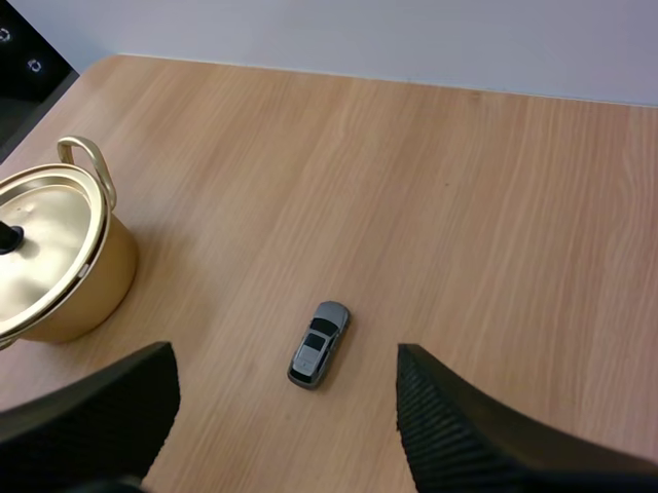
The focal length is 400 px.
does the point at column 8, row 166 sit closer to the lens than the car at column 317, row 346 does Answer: no
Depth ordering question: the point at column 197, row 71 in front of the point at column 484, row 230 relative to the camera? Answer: no
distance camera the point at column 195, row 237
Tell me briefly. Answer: Looking through the camera, the point at column 195, row 237 is about 38.8cm away.
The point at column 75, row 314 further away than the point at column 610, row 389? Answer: yes
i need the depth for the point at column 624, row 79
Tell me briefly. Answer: In camera coordinates, the point at column 624, row 79 has a depth of 33.4cm.
